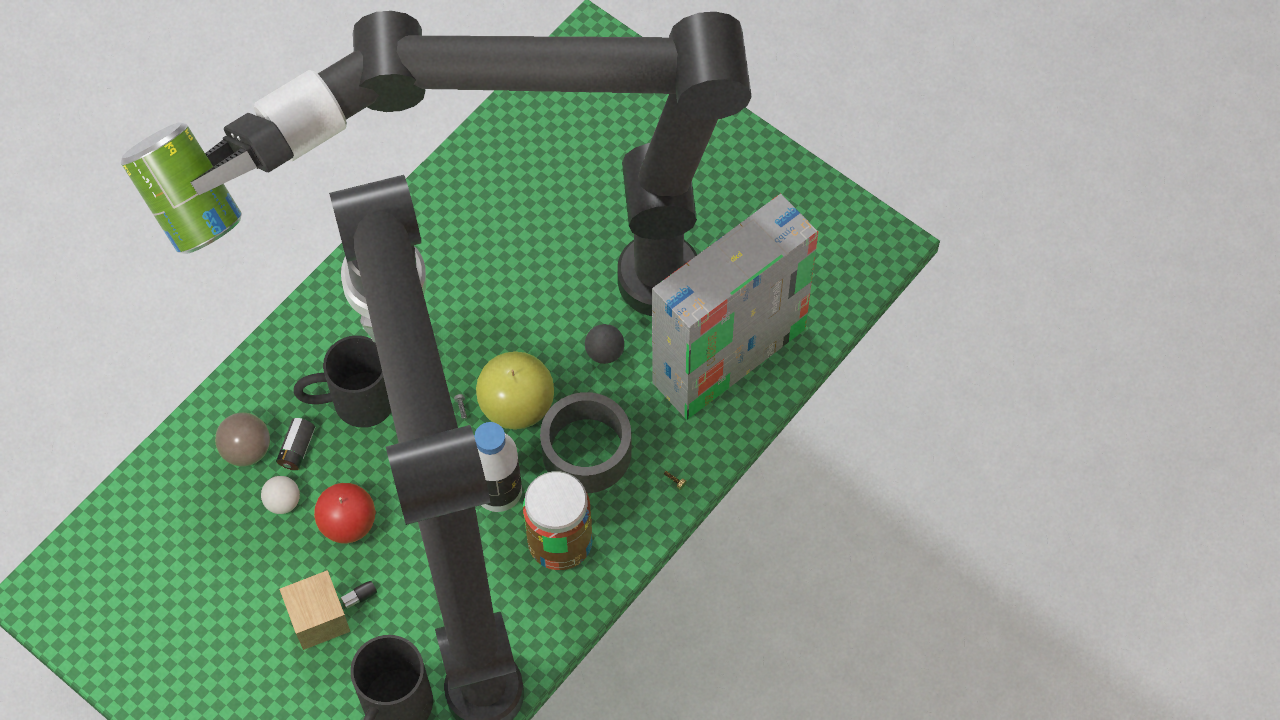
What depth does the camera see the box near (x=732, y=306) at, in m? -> 2.24 meters.
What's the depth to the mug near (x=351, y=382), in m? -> 2.42 meters.
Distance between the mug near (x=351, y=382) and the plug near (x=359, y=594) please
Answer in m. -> 0.25 meters.
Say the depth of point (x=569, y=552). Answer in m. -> 2.28 meters.
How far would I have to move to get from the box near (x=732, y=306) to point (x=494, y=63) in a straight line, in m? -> 0.34 meters.
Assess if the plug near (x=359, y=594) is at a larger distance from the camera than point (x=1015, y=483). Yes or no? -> No.
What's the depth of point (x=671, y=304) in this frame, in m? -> 2.22 meters.
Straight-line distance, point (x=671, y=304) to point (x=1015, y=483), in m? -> 1.07 meters.
